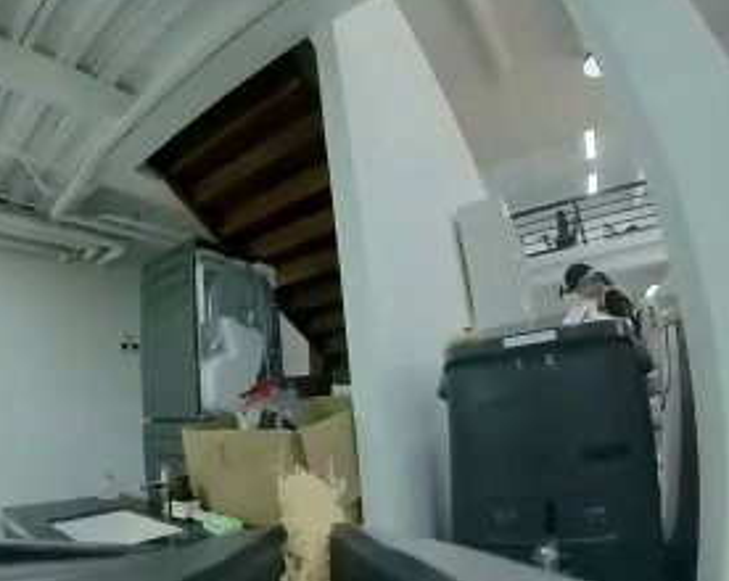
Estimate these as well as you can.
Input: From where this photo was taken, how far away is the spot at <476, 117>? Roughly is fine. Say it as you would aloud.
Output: four hundred thirty-two centimetres
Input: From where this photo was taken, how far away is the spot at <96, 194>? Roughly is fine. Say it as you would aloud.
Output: two hundred forty centimetres
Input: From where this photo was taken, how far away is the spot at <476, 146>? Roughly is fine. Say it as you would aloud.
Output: four hundred seventy-five centimetres
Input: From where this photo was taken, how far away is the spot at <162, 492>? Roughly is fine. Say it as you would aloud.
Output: one hundred twelve centimetres
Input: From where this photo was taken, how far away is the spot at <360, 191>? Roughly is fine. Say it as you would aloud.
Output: one hundred twenty-seven centimetres
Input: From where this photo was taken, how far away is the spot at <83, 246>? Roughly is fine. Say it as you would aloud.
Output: two hundred sixty-seven centimetres
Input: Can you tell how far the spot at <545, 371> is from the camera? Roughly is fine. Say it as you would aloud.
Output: ninety-seven centimetres
